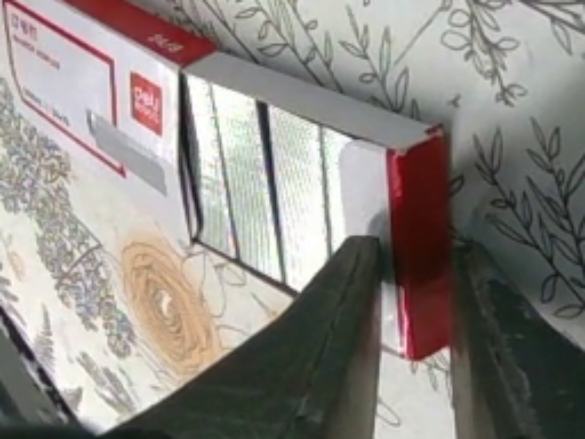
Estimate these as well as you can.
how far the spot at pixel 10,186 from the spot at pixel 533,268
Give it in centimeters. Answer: 19 centimeters
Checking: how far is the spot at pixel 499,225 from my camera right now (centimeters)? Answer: 14 centimeters
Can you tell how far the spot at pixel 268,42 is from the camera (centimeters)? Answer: 17 centimeters
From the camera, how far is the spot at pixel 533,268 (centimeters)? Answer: 14 centimeters
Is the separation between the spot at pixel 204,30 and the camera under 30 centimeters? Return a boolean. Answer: True
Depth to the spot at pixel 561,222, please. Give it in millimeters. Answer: 132 millimeters
